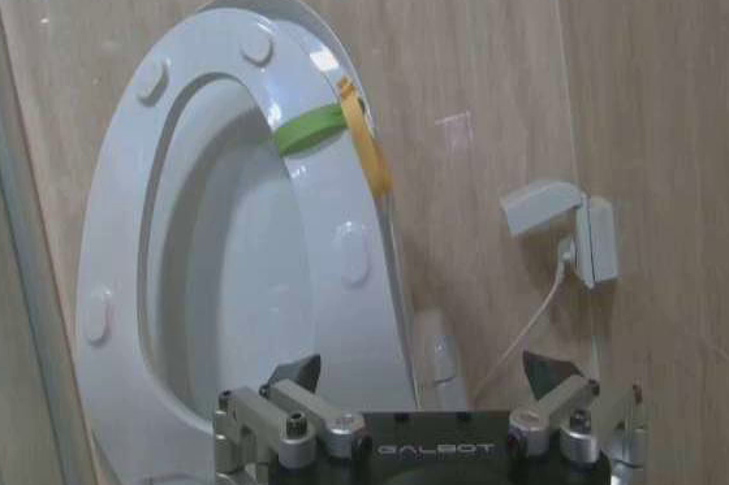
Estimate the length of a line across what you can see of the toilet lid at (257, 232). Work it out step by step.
Physical size ≈ 34.4 cm
Endpoints: (80, 263), (377, 212)
Apparent size = sqrt((377 - 80)^2 + (263 - 212)^2) = 301 px
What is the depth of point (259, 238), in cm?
55.3
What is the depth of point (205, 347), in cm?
54.7
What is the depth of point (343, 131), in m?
0.450
